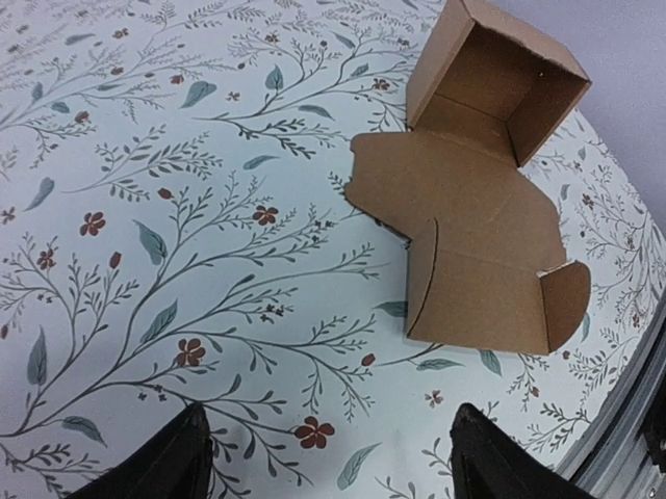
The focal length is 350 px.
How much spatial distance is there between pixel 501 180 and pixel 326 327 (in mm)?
186

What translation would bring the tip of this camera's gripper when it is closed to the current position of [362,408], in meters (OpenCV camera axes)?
(0.016, 0.032, 0.077)

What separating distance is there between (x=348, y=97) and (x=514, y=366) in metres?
0.23

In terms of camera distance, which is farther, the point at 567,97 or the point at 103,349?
the point at 567,97

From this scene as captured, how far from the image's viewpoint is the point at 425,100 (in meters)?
0.24

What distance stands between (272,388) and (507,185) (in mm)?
230

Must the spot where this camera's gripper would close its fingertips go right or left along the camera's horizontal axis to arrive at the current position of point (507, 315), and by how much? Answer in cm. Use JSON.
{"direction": "right", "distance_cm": 11.2}

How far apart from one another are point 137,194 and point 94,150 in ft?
0.17

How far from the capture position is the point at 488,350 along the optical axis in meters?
0.20

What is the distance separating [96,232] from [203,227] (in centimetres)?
6.5

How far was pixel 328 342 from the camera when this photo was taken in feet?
0.59

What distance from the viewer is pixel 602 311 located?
23.8 centimetres

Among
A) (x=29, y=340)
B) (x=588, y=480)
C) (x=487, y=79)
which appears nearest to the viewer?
(x=29, y=340)

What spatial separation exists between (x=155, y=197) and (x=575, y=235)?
331 millimetres

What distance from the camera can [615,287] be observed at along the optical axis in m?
0.25

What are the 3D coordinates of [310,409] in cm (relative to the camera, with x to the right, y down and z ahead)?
(-1.0, 8.2, 16.4)

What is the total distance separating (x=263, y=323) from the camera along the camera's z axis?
0.18 m

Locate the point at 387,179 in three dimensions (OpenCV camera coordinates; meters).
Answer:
(0.038, -0.043, 0.234)

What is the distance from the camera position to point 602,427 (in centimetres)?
19.8

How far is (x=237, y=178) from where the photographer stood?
20.9cm

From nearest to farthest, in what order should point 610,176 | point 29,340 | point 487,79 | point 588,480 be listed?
point 29,340 → point 588,480 → point 487,79 → point 610,176

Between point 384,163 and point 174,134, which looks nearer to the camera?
point 174,134

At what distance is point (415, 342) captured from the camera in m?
0.19

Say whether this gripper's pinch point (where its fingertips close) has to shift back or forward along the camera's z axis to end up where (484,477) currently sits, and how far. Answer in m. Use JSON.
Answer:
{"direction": "back", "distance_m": 0.022}

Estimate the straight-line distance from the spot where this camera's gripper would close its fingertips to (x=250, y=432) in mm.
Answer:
81

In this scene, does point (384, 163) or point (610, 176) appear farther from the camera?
point (610, 176)

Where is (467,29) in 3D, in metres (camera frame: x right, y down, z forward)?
(0.086, -0.134, 0.183)
